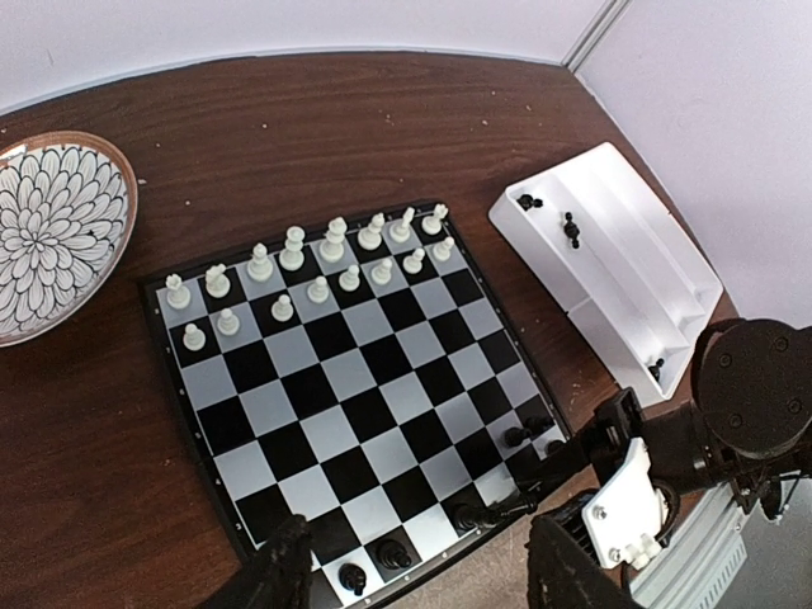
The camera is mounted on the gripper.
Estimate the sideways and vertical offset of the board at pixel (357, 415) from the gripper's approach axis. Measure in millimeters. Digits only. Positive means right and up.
[-45, -97]
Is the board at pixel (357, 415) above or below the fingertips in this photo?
above
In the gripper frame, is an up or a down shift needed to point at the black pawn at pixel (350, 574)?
down
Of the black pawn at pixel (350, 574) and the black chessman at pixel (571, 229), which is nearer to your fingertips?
black pawn
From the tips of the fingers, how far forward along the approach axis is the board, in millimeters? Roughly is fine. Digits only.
175
